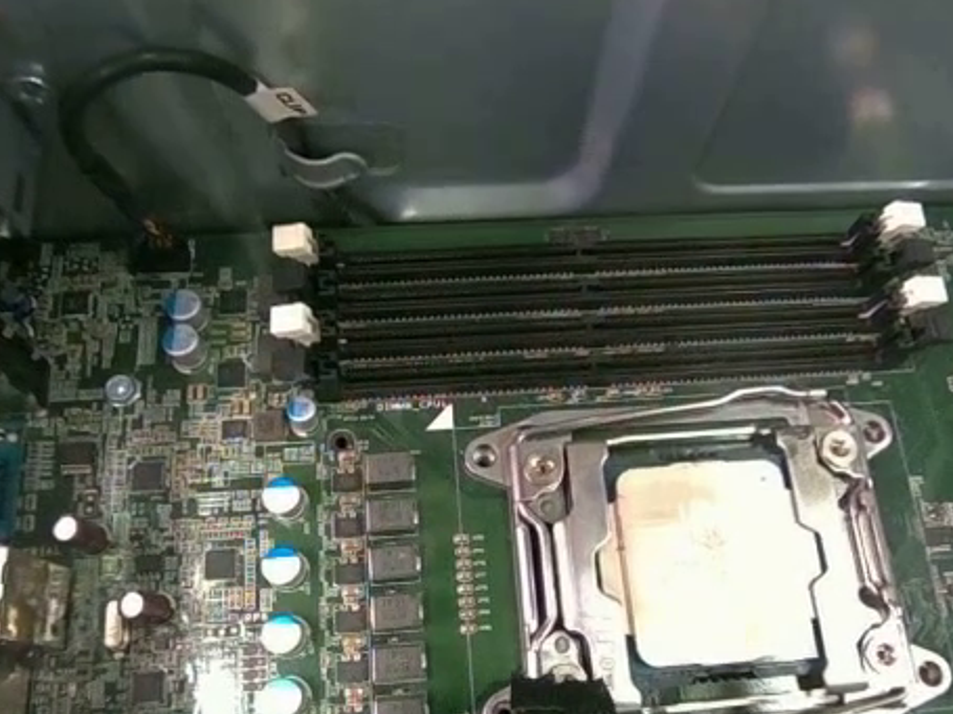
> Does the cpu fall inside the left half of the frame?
No.
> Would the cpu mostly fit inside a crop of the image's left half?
No.
